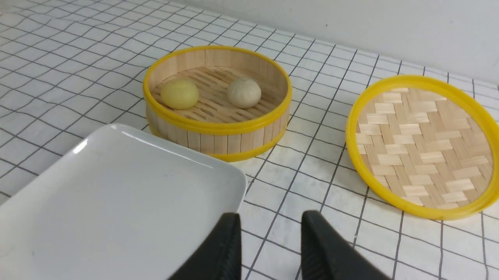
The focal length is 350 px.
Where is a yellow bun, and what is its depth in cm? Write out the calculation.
Location: (179, 90)
Opposite edges: (160, 94), (199, 94)
Size in the image = 199 - 160 = 39 px
Actual size: about 5.6 cm
Distance from the camera = focal length * actual size / size in the image = 350 * 5.6 / 39 = 50.3 cm
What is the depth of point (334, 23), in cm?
78.3
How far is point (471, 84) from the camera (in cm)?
71.5
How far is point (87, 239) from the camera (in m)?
0.39
